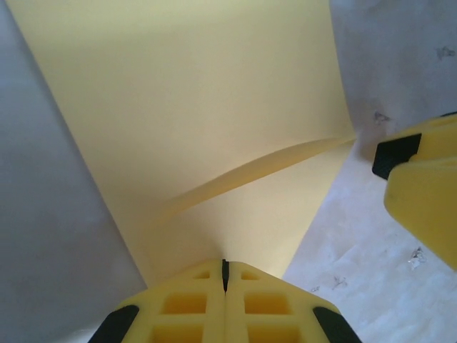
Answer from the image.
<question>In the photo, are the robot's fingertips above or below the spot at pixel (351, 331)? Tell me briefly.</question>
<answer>The robot's fingertips appear above the spot at pixel (351, 331) in the photo.</answer>
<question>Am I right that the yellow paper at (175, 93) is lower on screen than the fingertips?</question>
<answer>No.</answer>
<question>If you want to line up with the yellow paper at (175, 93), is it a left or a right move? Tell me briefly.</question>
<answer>Left.</answer>
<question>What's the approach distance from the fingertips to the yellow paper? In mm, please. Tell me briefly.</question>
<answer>I'd say 19 millimetres.</answer>
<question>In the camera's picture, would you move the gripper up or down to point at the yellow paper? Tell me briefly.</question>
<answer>Up from the camera's view.</answer>
